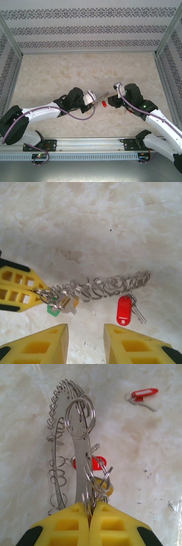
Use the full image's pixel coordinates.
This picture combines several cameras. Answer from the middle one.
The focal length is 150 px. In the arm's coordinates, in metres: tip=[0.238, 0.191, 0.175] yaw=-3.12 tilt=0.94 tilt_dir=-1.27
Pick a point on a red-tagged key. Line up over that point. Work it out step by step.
Red-tagged key: pixel (124, 311)
Going straight down, the gripper lands at: (123, 338)
Gap right in the image ≈ 0.008 m
Gap up in the image ≈ 0.039 m
Image right, in the arm's axes = (cos(yaw), sin(yaw)) = (cos(-3.12), sin(-3.12)) = (-1.000, -0.022)
Image up, in the arm's axes = (-sin(yaw), cos(yaw)) = (0.022, -1.000)
Move = gap right · image right + gap up · image up = 0.008 · (-1.000, -0.022) + 0.039 · (0.022, -1.000) = (-0.007, -0.039) m
Target = tip + move = (0.238, 0.191) + (-0.007, -0.039) = (0.231, 0.152) m
Distance to move = √((-0.007)² + (-0.039)²) = 0.040 m
Lined up to begin with (within 0.02 m)? 0.040 ≥ 0.02, so no
